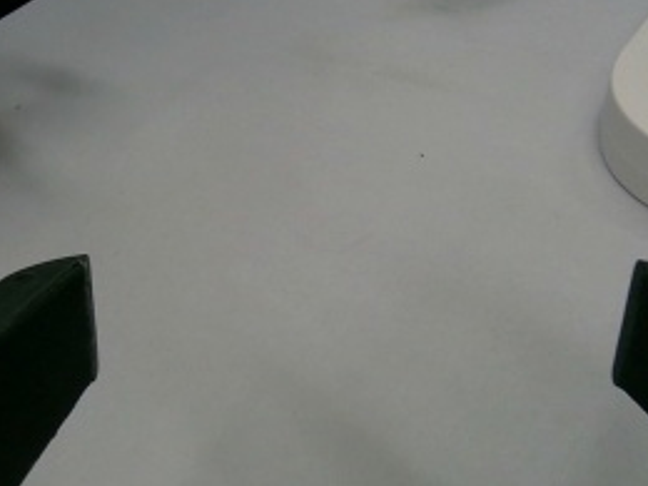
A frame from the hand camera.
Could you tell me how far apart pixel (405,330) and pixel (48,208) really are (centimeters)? Approximately 21.2 cm
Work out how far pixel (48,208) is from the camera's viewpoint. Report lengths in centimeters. Approximately 29.1 cm
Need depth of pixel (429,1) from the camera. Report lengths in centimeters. Approximately 32.2 cm
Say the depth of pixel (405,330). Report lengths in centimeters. Approximately 19.1 cm
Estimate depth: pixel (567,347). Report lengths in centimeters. Approximately 17.3 cm
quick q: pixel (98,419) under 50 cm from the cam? Yep
